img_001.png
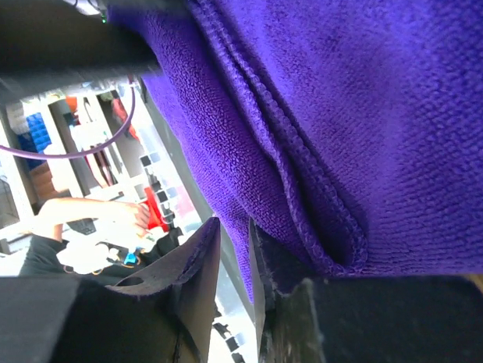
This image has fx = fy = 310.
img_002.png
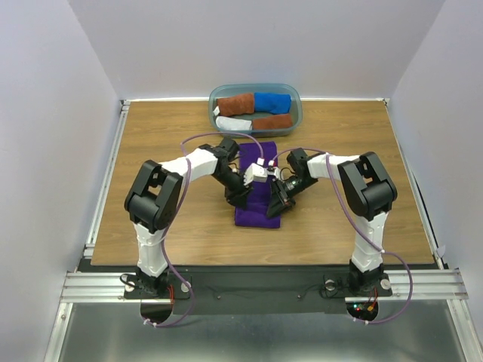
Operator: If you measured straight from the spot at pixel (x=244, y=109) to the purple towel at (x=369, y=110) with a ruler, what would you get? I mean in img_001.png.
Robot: A string stretched from the spot at pixel (x=244, y=109) to the purple towel at (x=369, y=110) would measure 5 cm.
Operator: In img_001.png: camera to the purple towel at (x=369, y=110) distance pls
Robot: Measured from the camera, the purple towel at (x=369, y=110) is 8 cm away.
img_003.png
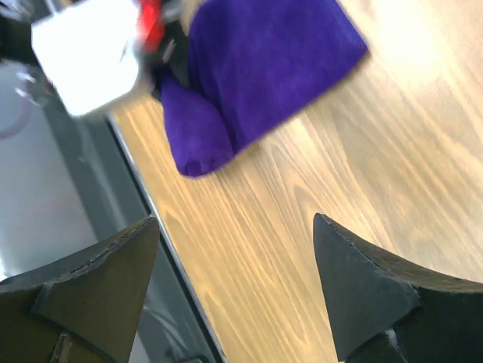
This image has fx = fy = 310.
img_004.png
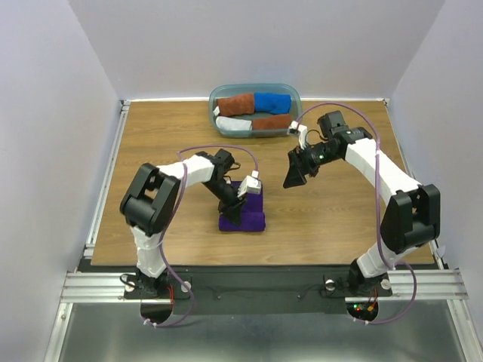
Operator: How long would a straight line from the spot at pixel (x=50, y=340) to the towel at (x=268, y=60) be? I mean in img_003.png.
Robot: Measured point to point, the spot at pixel (x=50, y=340) and the towel at (x=268, y=60) are 27 cm apart.
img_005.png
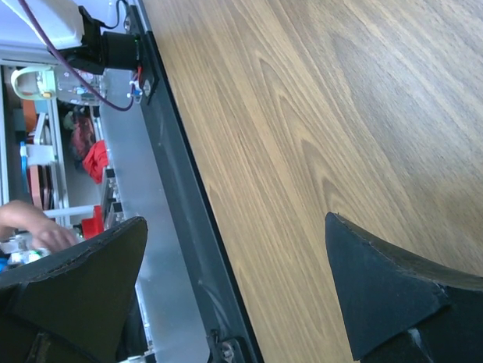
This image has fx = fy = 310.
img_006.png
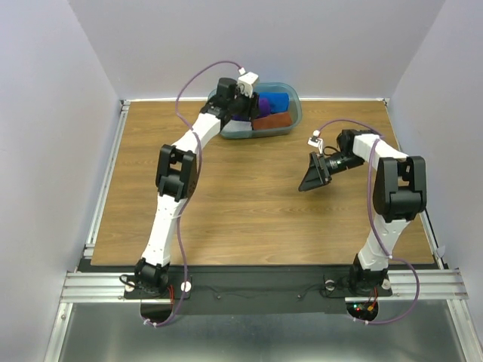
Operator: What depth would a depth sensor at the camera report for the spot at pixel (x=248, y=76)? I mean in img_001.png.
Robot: Seen from the camera, the spot at pixel (x=248, y=76) lies at a depth of 12 cm.
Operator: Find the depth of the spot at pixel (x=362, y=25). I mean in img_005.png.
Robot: From the lens, the spot at pixel (x=362, y=25) is about 19 cm away.
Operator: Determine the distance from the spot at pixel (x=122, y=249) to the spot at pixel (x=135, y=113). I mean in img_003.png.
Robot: The spot at pixel (x=122, y=249) and the spot at pixel (x=135, y=113) sit about 33 cm from each other.
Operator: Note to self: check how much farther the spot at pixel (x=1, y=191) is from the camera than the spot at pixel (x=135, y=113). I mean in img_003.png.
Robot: The extra depth of the spot at pixel (x=1, y=191) over the spot at pixel (x=135, y=113) is 25 cm.
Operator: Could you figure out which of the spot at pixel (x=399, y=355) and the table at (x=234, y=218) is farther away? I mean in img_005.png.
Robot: Of the spot at pixel (x=399, y=355) and the table at (x=234, y=218), the camera is farther from the table at (x=234, y=218).
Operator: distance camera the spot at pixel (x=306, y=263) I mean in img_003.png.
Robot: The spot at pixel (x=306, y=263) is at a depth of 29 cm.
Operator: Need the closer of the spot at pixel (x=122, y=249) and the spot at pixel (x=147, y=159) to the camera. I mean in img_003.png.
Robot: Of the spot at pixel (x=147, y=159) and the spot at pixel (x=122, y=249), the one nearer the lens is the spot at pixel (x=122, y=249).
